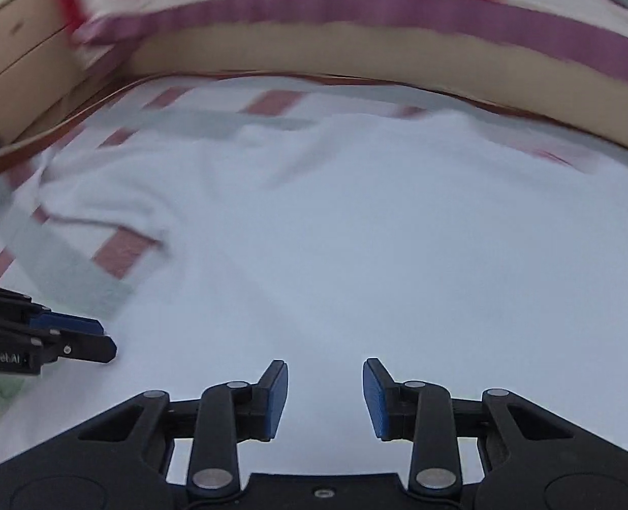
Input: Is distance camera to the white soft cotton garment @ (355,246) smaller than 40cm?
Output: yes
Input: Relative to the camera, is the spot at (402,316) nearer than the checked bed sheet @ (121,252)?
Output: yes
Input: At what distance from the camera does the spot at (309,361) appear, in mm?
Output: 229mm
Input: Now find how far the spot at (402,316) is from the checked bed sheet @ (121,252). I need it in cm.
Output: 27.9cm
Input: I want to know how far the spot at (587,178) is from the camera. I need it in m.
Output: 0.272m
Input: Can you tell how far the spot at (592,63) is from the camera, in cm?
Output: 26.8cm
